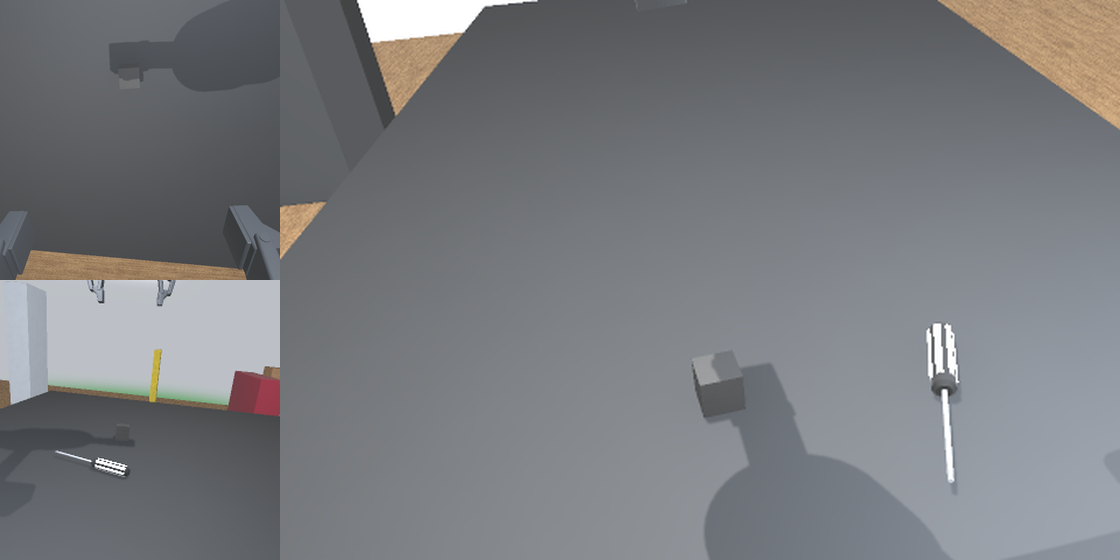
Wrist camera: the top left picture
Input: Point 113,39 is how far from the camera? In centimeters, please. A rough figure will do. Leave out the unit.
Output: 36
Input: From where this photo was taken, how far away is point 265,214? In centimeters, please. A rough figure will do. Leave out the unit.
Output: 52
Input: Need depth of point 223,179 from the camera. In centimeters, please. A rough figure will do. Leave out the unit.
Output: 48
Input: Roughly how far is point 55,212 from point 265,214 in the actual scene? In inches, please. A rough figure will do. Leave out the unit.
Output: 17
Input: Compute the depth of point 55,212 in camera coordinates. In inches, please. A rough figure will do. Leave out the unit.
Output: 20
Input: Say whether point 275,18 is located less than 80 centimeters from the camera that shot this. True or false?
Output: True.
